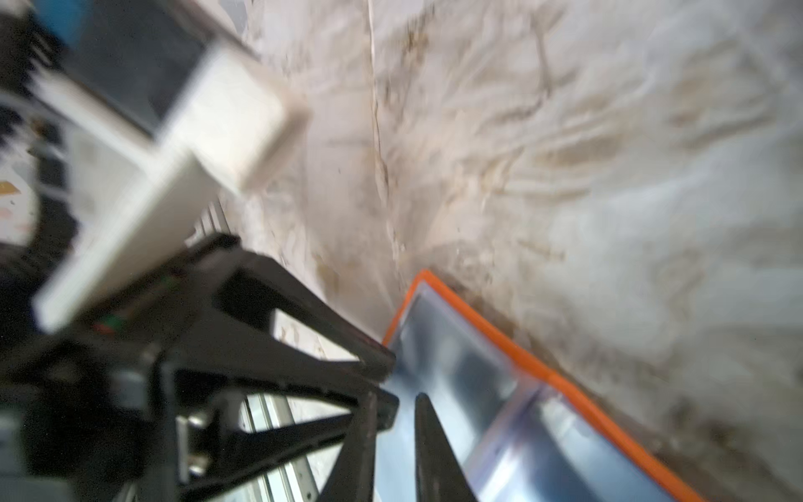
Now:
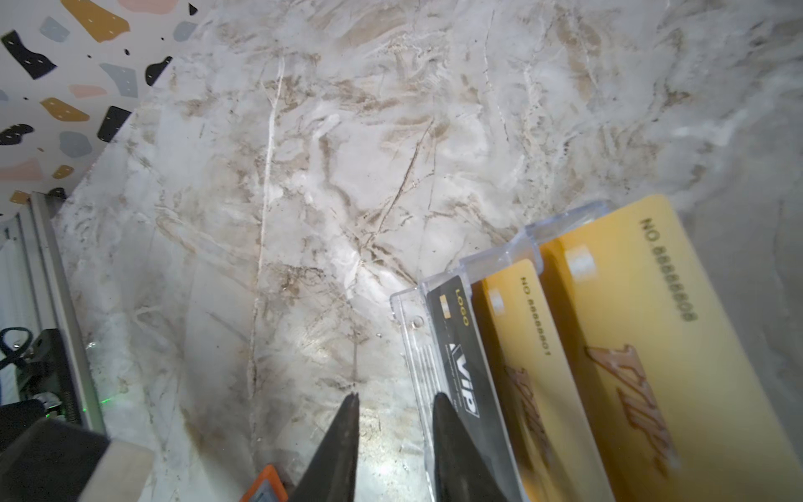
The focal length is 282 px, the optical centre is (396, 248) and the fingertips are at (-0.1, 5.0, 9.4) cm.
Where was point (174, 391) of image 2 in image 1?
[303, 239]
